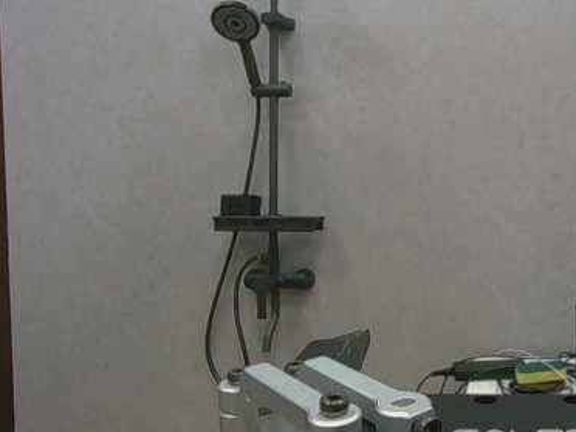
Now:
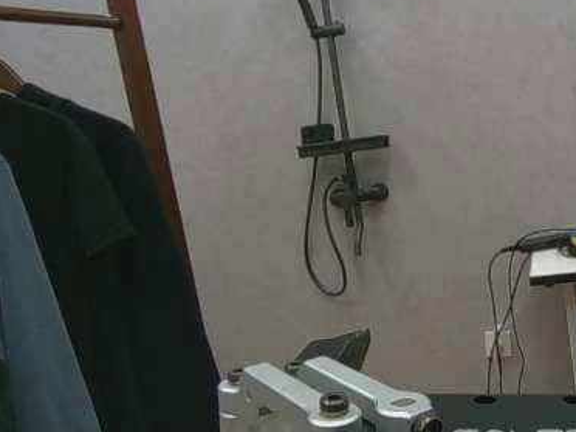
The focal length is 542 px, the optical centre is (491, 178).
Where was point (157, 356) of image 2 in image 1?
out of view
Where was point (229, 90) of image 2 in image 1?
[148, 139]
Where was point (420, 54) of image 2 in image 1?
[373, 131]
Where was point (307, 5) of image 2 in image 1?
[251, 58]
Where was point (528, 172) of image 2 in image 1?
[477, 281]
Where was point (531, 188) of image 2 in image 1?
[479, 299]
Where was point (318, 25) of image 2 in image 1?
[261, 82]
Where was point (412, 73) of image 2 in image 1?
[361, 151]
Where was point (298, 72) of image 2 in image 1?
[230, 130]
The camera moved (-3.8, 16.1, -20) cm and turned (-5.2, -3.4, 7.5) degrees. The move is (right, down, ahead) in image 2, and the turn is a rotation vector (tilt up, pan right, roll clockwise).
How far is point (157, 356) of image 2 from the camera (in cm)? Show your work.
Same point in image 1: out of view, so can't triangulate
Estimated depth ~ 83.9 cm
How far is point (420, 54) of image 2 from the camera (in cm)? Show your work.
Same point in image 1: (373, 131)
Lens distortion: small
With the camera's turn undone = (373, 131) rotated by (5.2, 3.4, -7.5) degrees = (397, 96)
Disparity in y = 96 - 54 = 42 px
Pixels from centre = 96 - 178 = -82 px
Depth = (focal length * move down - pixels from centre * move ahead) / disparity = (542 * 16.1 - (-82) * (-20)) / 42 = (8726.2 - 1640) / 42 = 7086.2 / 42 = 168.7 cm
